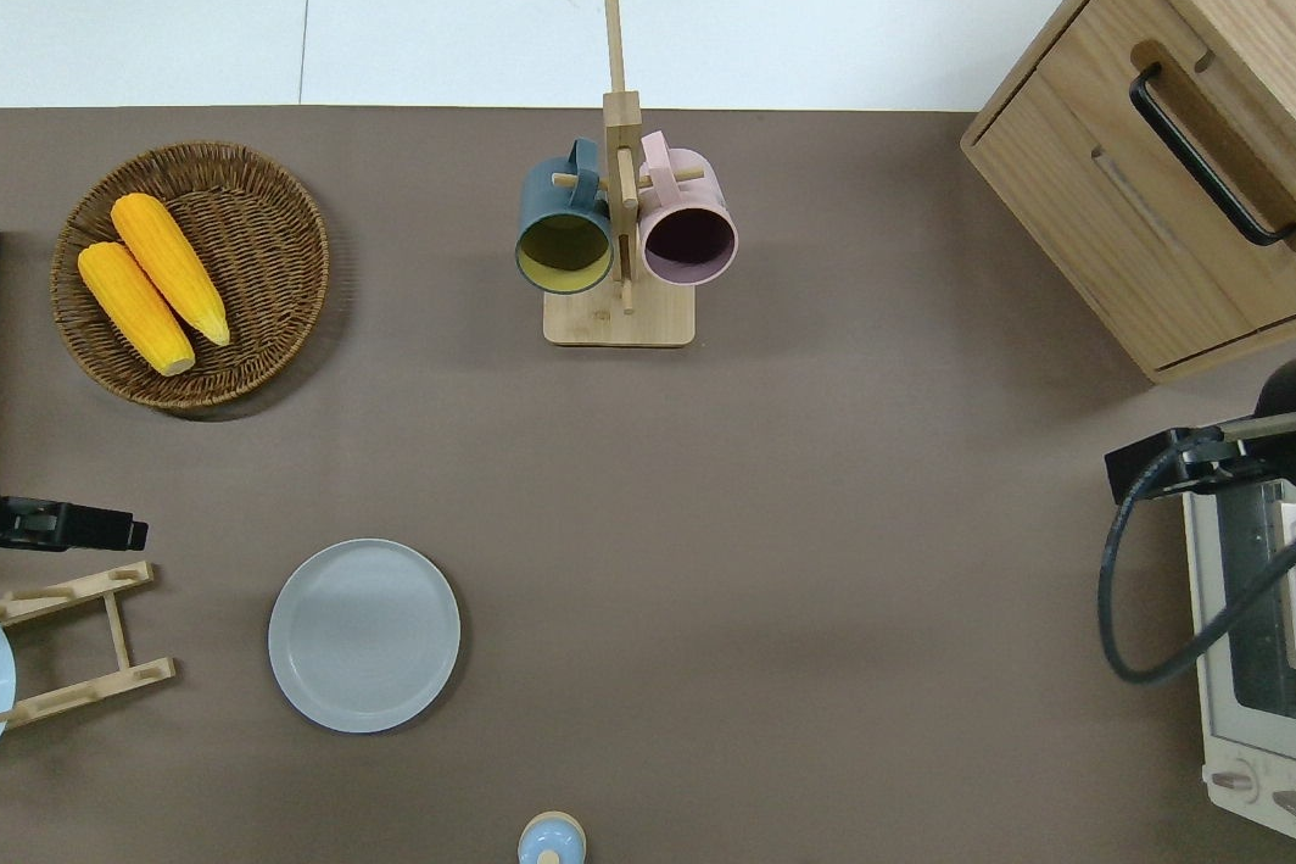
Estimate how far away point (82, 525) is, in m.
0.56
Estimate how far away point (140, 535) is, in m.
0.63
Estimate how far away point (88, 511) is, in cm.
56.6
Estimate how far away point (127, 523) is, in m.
0.59
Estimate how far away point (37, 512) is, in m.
0.56
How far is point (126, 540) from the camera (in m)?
0.59
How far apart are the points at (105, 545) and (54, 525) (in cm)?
3.8
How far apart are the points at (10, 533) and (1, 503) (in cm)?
2.0
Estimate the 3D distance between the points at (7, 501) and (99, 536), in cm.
6.2
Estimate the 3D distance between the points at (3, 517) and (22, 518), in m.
0.01
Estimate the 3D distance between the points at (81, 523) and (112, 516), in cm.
2.3
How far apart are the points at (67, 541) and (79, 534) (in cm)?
1.0
